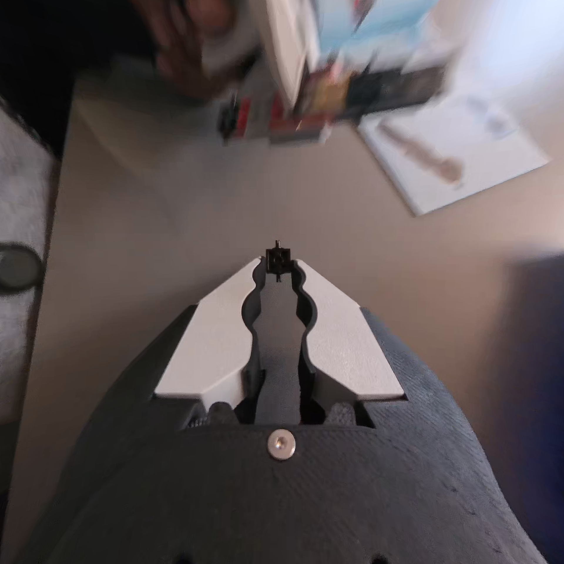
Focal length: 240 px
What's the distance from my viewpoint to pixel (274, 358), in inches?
6.0
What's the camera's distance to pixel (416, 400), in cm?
6.4
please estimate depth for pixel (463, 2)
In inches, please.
10.1
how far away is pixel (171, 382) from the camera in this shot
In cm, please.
6.6
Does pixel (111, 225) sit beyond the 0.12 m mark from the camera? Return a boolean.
true
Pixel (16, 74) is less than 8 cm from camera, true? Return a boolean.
false
